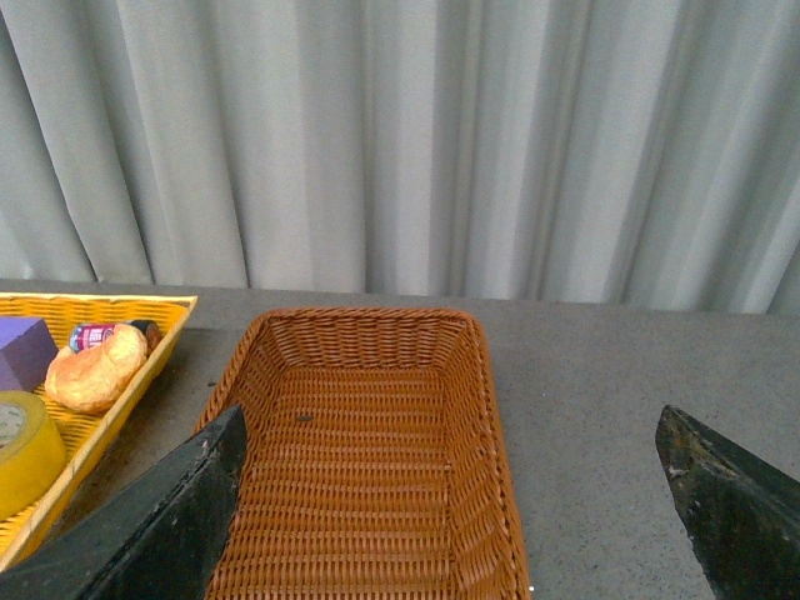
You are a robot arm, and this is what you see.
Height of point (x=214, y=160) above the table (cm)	18.8
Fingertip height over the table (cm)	27.1
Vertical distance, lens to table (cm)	34.1
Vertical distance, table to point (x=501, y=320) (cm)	0.0
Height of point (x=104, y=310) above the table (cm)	4.6
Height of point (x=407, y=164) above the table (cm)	18.6
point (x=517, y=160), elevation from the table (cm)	19.1
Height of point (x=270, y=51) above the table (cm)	31.1
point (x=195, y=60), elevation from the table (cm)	30.1
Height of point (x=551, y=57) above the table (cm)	30.8
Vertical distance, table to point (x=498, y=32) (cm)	33.2
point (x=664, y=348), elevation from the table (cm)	0.0
